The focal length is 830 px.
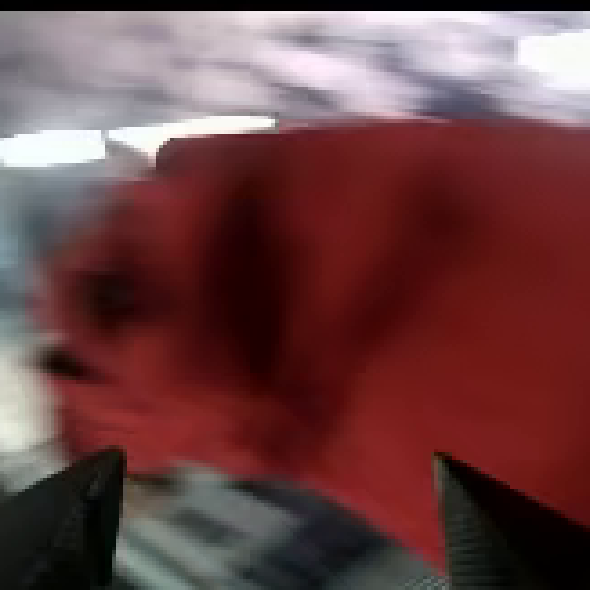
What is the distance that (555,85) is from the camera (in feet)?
0.770

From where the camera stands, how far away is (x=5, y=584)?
0.344 ft

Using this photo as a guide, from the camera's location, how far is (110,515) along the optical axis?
0.151 meters

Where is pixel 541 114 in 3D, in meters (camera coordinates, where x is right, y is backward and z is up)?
(0.068, -0.240, 0.050)

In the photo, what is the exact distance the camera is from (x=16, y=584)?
0.108 meters

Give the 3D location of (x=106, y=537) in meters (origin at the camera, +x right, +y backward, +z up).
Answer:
(-0.035, -0.150, -0.045)

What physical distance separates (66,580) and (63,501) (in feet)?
0.044

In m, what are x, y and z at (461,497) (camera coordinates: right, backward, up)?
(0.030, -0.147, -0.036)

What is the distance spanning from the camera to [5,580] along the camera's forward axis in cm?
10.5

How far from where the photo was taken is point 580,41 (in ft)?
0.742

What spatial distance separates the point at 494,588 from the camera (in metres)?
0.134

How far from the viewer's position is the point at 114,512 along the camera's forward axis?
6.06 inches

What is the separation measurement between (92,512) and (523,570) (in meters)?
0.071

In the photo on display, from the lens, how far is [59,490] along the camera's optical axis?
135mm
